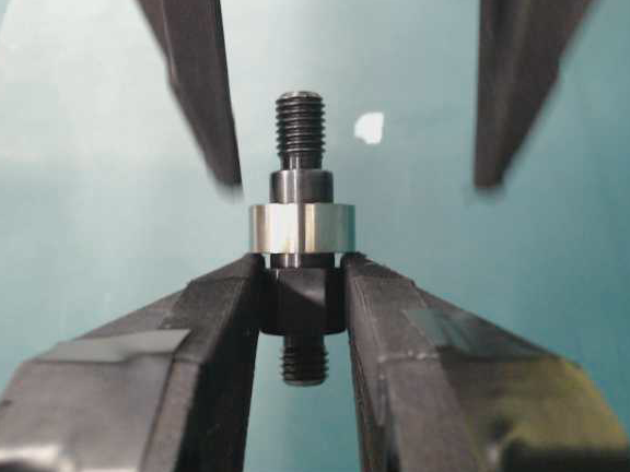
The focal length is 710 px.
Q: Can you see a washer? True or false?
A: true
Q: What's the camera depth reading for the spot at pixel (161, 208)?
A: 11.4 inches.
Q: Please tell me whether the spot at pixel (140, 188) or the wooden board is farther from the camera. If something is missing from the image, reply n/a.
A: n/a
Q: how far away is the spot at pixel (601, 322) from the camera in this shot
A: I'd estimate 9.8 inches.
